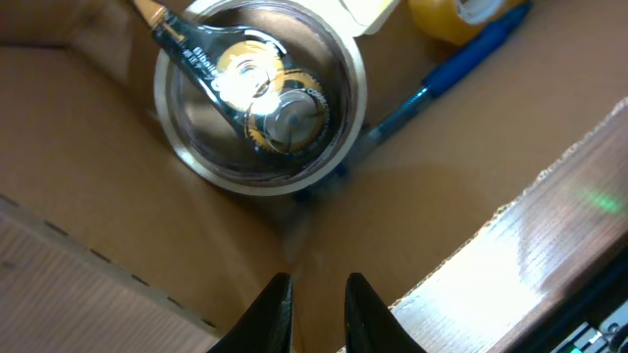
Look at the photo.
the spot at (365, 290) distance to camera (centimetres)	8.0
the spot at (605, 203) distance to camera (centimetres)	24.4
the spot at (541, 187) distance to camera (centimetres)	22.3
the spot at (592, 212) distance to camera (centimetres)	24.4
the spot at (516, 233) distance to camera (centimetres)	23.3
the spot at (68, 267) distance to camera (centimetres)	16.8
